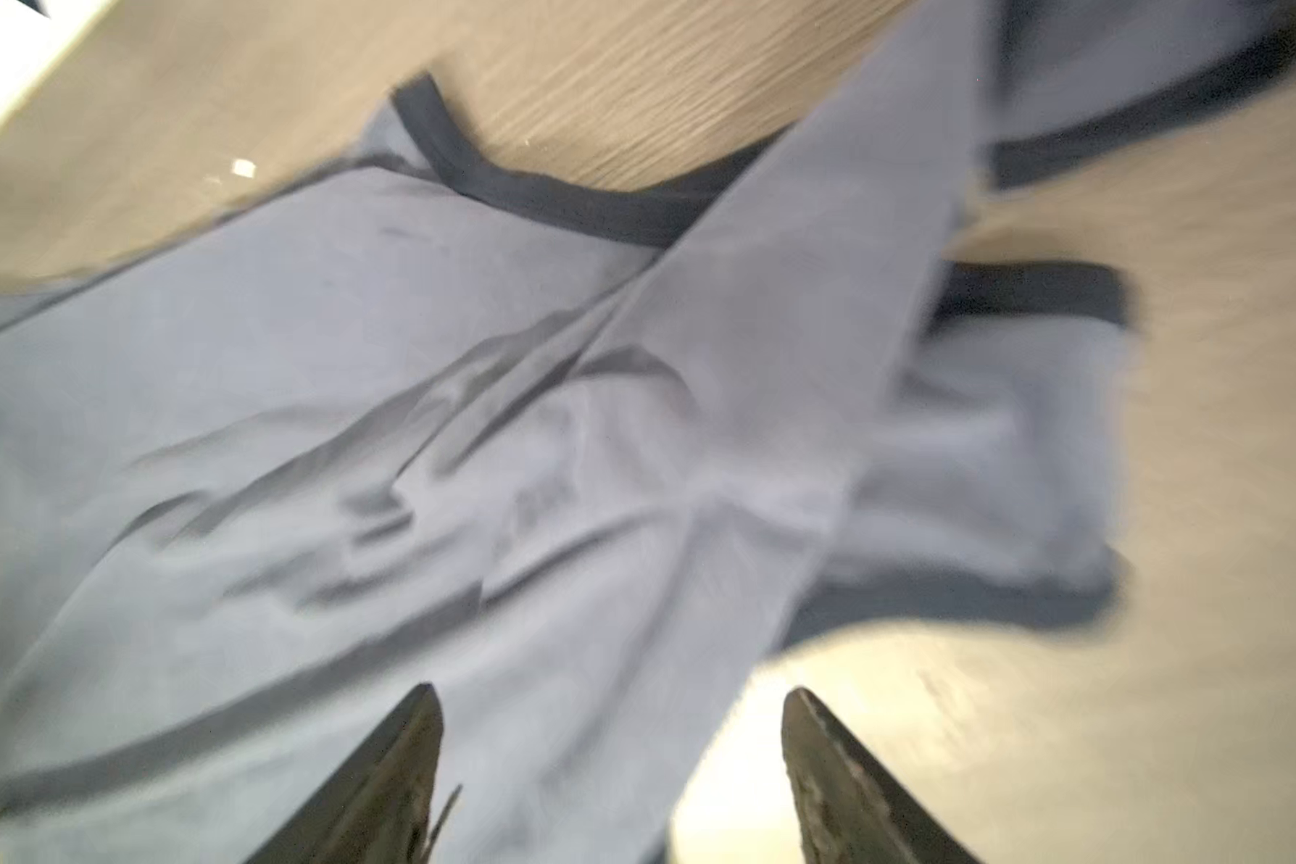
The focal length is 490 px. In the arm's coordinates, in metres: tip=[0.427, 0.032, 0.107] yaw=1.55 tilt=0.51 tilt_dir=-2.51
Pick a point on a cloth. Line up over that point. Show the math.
Cloth: at (440, 430)
Spot straight below the gripper: (688, 558)
Gap right in the picture: about -0.101 m
Gap up in the picture: about 0.044 m
Picture right, in the arm's axes = (cos(yaw), sin(yaw)) = (cos(1.55), sin(1.55)) = (0.021, 1.000)
Picture up, in the arm's axes = (-sin(yaw), cos(yaw)) = (-1.000, 0.021)
Move = gap right * picture right + gap up * picture up = -0.101 * (0.021, 1.000) + 0.044 * (-1.000, 0.021) = (-0.046, -0.100) m
New position = tip + move = (0.427, 0.032) + (-0.046, -0.100) = (0.381, -0.068) m
Distance to move = sqrt((-0.046)^2 + (-0.100)^2) = 0.110 m
Lined up before the move (within 0.02 m)? 0.110 >= 0.02, so no
